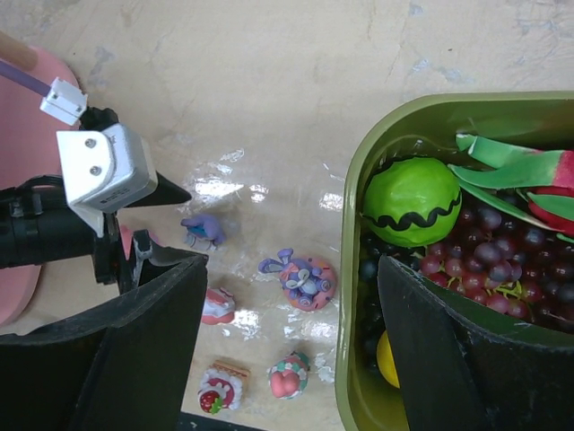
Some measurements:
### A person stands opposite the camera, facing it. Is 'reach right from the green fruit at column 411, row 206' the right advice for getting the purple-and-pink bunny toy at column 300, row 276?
yes

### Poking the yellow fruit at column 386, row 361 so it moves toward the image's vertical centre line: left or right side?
right

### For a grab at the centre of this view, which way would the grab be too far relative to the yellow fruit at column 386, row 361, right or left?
left

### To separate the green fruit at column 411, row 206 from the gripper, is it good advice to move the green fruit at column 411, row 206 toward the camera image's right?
yes

